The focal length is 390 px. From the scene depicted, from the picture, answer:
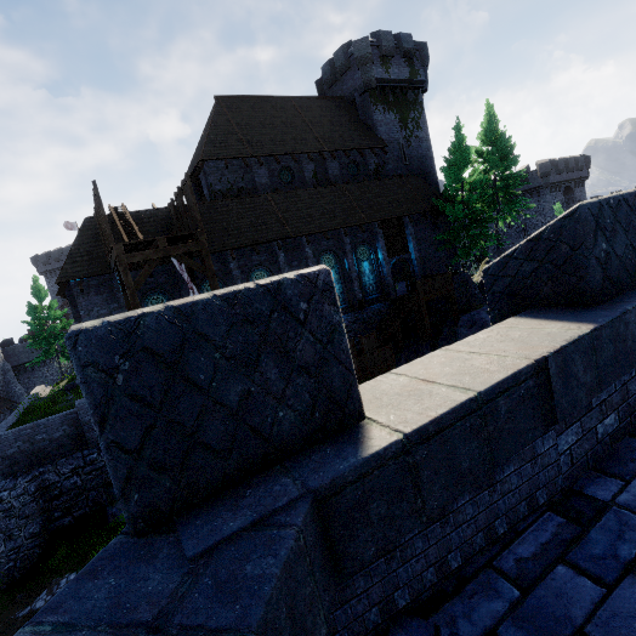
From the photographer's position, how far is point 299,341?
219 centimetres

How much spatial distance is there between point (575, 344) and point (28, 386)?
66.1m

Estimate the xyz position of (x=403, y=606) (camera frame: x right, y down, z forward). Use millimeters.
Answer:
(499, 1660, 2255)

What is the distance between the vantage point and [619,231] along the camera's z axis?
3.71m

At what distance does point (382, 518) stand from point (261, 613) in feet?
3.05

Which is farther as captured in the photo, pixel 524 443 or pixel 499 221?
pixel 499 221

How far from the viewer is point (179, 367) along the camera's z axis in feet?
6.22

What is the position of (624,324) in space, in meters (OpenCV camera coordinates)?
(2.64, 0.05, 3.21)

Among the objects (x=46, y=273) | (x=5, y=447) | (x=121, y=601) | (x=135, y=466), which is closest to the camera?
(x=121, y=601)

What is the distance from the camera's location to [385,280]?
28.5 meters

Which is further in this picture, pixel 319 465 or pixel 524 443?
pixel 524 443

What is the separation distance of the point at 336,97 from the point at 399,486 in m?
37.0

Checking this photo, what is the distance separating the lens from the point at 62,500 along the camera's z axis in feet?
59.3

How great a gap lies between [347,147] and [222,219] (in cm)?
1256

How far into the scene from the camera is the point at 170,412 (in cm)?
188

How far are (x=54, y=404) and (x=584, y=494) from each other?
25024mm

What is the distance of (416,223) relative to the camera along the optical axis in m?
30.0

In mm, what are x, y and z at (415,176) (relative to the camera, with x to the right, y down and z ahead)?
(8201, -11849, 31808)

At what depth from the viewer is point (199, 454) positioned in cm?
195

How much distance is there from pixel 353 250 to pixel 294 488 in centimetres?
2607

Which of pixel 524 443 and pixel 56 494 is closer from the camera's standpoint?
pixel 524 443

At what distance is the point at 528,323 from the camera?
3558mm

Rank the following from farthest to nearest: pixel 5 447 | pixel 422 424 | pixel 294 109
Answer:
1. pixel 294 109
2. pixel 5 447
3. pixel 422 424
